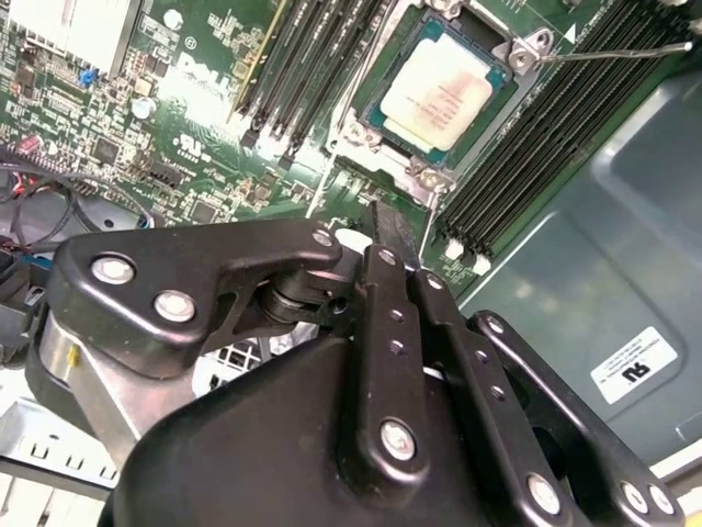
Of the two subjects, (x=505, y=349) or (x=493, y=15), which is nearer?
(x=505, y=349)

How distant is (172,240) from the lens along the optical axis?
84 millimetres

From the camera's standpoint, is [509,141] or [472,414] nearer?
[472,414]

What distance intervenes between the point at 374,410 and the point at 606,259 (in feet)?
0.568

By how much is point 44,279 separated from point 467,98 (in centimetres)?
22.5

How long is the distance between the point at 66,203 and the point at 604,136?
29.8 cm

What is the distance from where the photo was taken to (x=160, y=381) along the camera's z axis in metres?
0.070

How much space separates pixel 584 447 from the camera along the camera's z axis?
92 mm

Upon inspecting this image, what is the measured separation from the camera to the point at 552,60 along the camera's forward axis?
192 mm

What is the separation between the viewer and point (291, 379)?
0.237 feet

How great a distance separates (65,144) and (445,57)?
19.9cm

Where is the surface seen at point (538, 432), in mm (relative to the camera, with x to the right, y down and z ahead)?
(45, 41, 104)

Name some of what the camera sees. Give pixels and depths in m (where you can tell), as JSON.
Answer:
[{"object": "thin metal lever", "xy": [614, 54]}, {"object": "cpu", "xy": [437, 97], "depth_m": 0.206}]

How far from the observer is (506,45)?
199 millimetres

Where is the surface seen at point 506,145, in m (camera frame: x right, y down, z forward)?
(0.081, -0.060, 0.223)

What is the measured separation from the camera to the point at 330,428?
6.7 cm

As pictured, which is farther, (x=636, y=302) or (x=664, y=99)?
(x=664, y=99)

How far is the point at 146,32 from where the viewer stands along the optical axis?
0.652 ft
